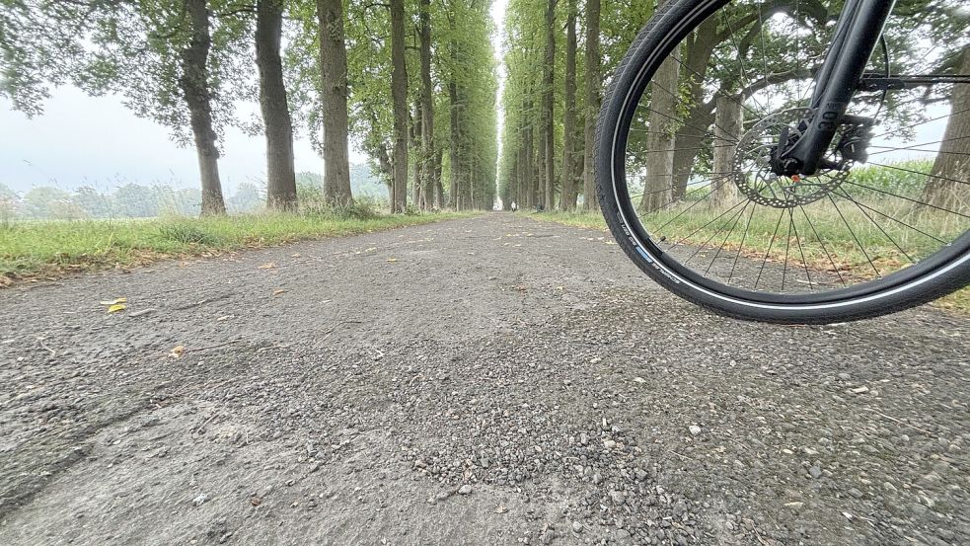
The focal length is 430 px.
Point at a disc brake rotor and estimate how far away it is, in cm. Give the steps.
Pixel: (773, 183)
Opposite edges: (741, 137), (818, 199)
Apparent span = sqrt((818 - 741)^2 + (199 - 137)^2) = 99 px
True span ≈ 16.9 cm
Distance from the camera = focal length * true span / apparent span = 430 * 16.9 / 99 = 73.4 cm
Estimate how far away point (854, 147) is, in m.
0.64
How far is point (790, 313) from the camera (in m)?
0.63
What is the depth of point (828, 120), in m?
0.61
